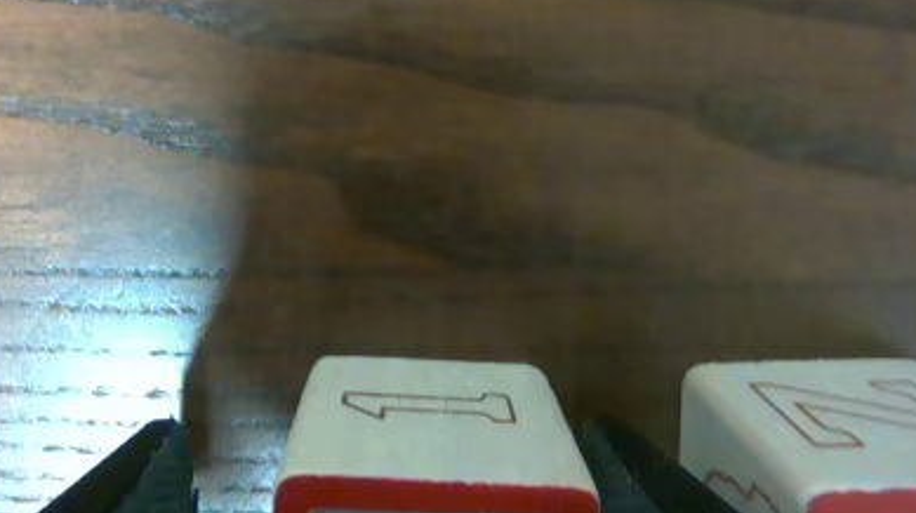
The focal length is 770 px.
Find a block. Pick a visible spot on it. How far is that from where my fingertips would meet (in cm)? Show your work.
Where the fingertips would meet: at (372, 478), depth ≈ 9.5 cm
Block: at (436, 488), depth ≈ 6.9 cm
Ahead = object depth − fingertip depth = 6.9 − 9.5 = -2.6 cm
Right of the fingertips ≈ 0.6 cm
Down from the fingertips ≈ -0.9 cm
Distance = √(ahead² + right² + down²) = √((-2.6)² + 0.6² + (-0.9)²) = 2.8 cm
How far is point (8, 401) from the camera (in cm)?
10.2
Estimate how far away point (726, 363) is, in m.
0.097
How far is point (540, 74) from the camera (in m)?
0.093
